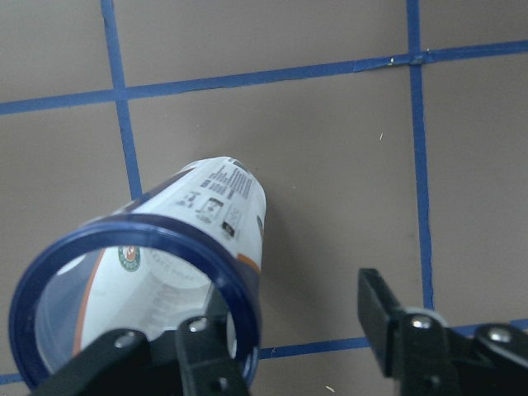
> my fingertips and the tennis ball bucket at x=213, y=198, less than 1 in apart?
No.
